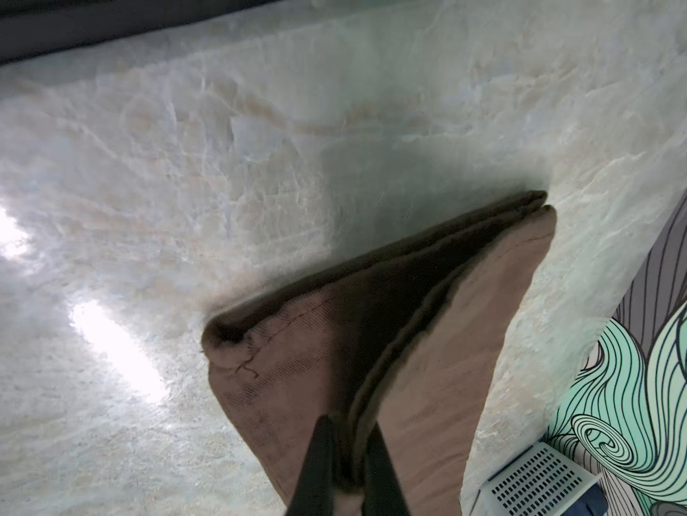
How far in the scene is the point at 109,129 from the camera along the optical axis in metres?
0.084

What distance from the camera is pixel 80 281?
0.098 m

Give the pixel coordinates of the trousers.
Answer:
(451, 334)

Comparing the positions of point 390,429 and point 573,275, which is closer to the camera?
point 390,429

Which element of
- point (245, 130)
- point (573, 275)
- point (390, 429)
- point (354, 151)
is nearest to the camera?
point (245, 130)

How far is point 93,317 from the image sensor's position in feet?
0.347

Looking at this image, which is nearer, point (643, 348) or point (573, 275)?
point (573, 275)

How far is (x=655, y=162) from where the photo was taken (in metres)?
0.251

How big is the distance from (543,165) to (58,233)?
23.9 centimetres

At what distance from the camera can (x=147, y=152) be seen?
9.1 cm

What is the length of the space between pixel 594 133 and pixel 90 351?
29.7cm

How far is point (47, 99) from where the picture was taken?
7.6cm

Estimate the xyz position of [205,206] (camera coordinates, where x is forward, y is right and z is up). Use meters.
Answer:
(0.105, -0.050, 0.017)

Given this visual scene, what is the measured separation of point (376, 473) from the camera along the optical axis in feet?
0.223

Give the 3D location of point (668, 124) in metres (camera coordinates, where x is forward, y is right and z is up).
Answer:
(0.230, 0.255, 0.097)

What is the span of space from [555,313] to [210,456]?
13.94 inches

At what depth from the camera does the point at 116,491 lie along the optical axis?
0.152 m
